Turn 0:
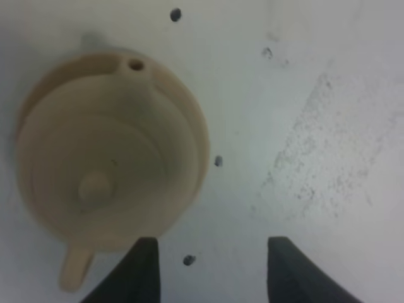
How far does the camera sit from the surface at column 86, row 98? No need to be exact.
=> ~7 inches
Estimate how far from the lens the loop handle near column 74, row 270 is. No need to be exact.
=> ~8 inches
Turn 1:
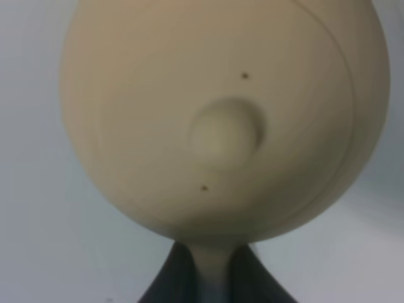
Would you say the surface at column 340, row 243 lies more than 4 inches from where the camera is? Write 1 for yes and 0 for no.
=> 1
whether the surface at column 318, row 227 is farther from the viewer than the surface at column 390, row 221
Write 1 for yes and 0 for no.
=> 1
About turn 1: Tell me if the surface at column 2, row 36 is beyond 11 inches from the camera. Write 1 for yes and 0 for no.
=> 0
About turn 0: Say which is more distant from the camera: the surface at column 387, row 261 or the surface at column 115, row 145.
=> the surface at column 387, row 261
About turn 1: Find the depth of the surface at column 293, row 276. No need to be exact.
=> ~9 inches
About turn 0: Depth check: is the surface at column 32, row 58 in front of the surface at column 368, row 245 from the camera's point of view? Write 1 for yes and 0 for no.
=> 1
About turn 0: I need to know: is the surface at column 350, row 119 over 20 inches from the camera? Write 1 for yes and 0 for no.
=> 0
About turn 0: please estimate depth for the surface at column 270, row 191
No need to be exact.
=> ~9 inches
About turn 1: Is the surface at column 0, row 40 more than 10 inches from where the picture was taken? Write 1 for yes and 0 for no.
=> 0
